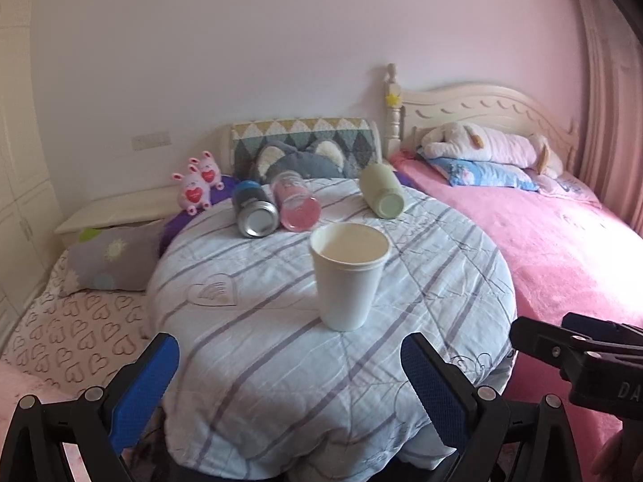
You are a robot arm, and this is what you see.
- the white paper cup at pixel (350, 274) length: 10.6 centimetres
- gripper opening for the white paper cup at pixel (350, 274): 6.1 centimetres
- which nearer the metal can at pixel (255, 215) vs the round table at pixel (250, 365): The round table
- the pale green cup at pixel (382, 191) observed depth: 44.6 centimetres
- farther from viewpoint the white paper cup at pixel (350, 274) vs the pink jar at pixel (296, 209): The pink jar
